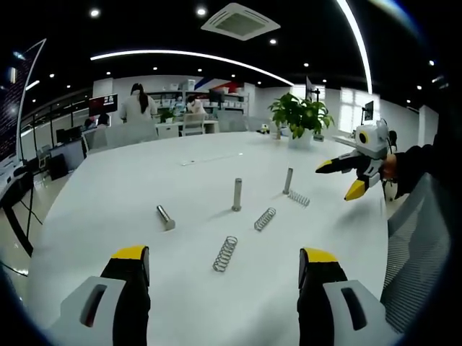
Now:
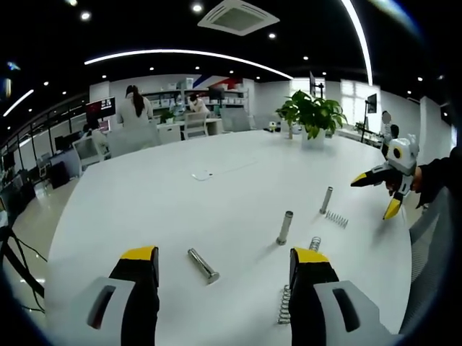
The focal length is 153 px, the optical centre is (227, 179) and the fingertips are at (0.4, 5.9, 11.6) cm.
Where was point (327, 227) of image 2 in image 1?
[287, 204]
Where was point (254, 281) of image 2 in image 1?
[204, 233]
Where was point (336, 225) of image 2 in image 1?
[297, 204]
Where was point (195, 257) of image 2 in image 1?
[161, 211]
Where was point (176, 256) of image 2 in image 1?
[148, 213]
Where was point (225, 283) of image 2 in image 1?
[179, 232]
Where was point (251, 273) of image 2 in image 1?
[203, 227]
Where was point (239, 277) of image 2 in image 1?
[192, 228]
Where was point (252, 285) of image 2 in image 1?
[201, 236]
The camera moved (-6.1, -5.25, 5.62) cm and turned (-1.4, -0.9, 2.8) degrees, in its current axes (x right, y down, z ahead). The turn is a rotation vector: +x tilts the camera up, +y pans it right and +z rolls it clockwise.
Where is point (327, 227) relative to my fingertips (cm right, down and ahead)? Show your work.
Match in image 1: (287, 204)
Lens distortion: too large to triangulate
Depth by eye ≈ 23.2 cm
Right of the camera ≈ 18.6 cm
Down from the camera ≈ 9.0 cm
Offset = (right, down, depth) - fingertips = (18.6, 9.0, 23.2) - (0.4, 5.9, 11.6) = (18.2, 3.1, 11.6) cm
If I closed now, would that point be between the fingertips? no
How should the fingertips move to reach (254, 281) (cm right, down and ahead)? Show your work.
Match in image 1: (204, 233)
Lens distortion: too large to triangulate
Depth by eye ≈ 15.9 cm
Right of the camera ≈ 3.3 cm
Down from the camera ≈ 12.8 cm
Offset = (right, down, depth) - fingertips = (3.3, 12.8, 15.9) - (0.4, 5.9, 11.6) = (2.9, 6.9, 4.3) cm
If I closed now, would that point be between the fingertips? no
